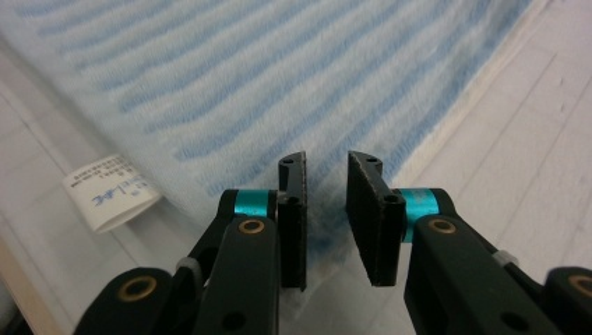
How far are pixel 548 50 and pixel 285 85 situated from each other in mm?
147

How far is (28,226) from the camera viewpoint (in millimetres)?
108

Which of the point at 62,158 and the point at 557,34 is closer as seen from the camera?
the point at 62,158

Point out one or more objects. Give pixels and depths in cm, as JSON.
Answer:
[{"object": "white care label", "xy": [112, 190], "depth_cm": 11.4}]

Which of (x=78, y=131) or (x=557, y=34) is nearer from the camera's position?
(x=78, y=131)

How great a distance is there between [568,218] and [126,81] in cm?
19.8

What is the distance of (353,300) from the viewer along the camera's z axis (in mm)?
99

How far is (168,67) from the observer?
0.495ft

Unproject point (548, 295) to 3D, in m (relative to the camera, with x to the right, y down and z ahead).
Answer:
(0.045, 0.023, 0.053)

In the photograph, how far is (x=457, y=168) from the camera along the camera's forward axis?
0.413ft

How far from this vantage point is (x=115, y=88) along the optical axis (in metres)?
0.143

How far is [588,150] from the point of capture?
13.2 centimetres

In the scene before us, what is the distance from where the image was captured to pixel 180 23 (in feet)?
0.552

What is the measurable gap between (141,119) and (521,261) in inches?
6.30

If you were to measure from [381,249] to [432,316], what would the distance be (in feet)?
0.058

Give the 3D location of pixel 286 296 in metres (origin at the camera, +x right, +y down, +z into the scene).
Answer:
(-0.003, 0.042, 0.099)

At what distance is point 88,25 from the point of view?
166mm

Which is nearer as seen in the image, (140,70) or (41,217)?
(41,217)
